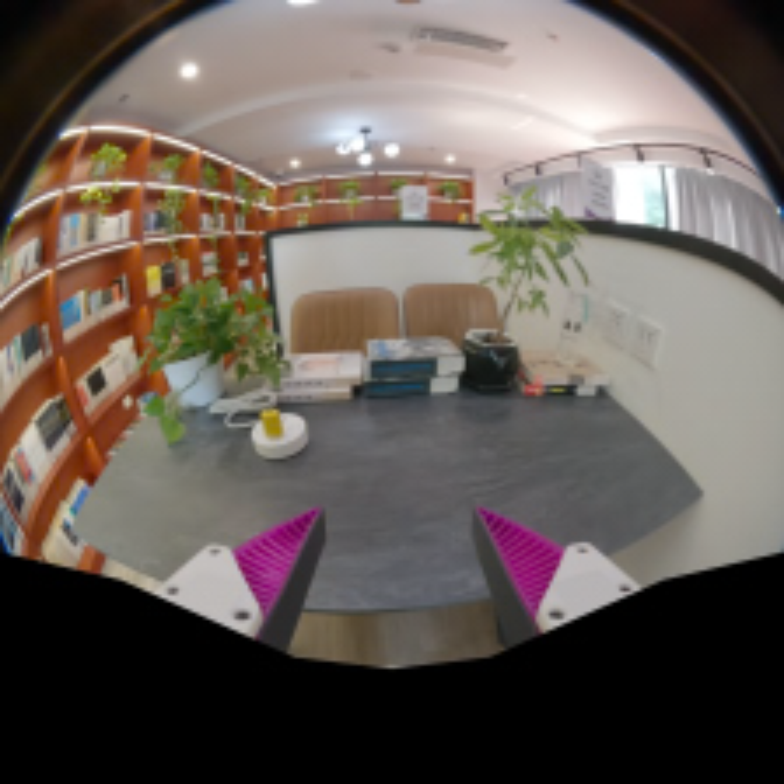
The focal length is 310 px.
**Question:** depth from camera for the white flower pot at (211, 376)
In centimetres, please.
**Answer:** 63.4 cm.

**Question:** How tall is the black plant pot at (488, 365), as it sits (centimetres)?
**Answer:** 11.0 cm.

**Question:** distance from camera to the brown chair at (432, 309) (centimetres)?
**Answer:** 121.5 cm.

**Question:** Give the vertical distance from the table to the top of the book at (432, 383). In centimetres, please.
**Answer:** 3.7 cm.

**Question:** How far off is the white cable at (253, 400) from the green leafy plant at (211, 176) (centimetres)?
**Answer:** 286.1 cm.

